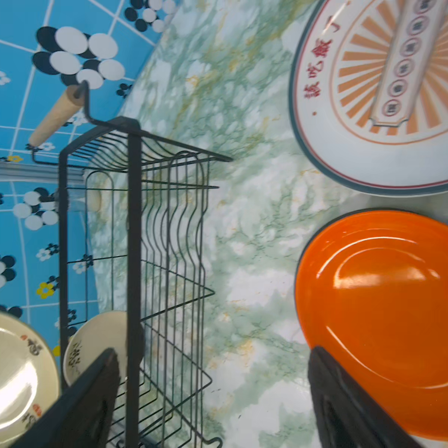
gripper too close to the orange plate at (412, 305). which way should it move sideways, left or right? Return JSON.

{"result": "left"}

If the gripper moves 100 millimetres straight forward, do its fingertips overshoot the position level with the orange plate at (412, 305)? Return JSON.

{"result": true}

